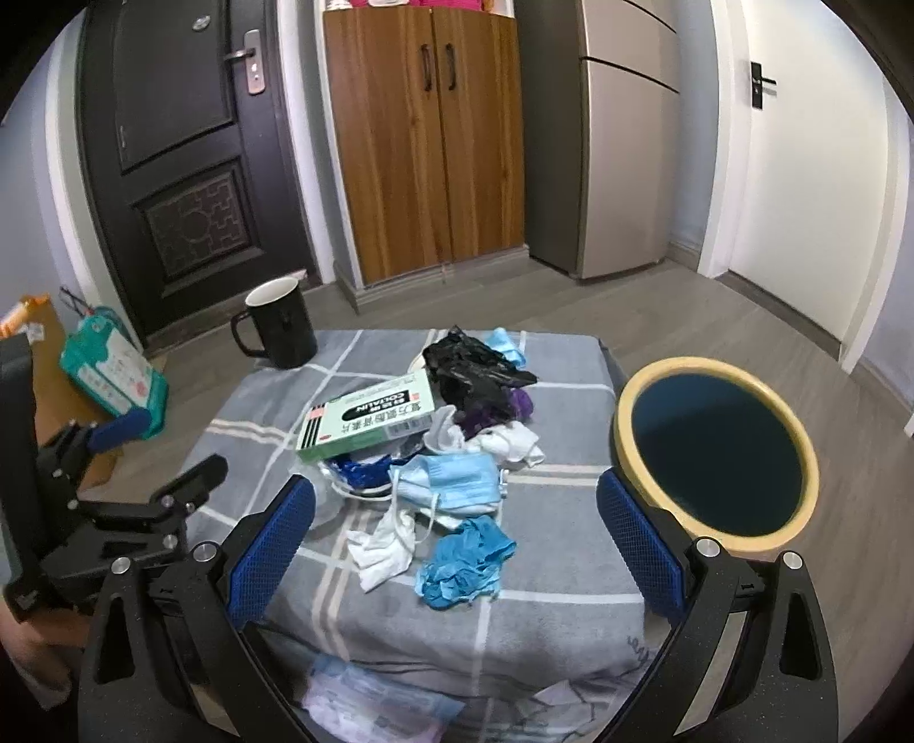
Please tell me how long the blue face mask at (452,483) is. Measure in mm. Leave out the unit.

83

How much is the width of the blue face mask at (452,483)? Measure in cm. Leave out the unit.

4.6

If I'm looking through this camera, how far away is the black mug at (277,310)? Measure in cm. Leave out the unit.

41.4

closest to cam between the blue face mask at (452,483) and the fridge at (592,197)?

blue face mask

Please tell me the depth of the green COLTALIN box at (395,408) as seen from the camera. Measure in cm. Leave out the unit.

29.1

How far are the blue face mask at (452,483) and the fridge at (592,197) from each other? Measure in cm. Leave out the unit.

97.6

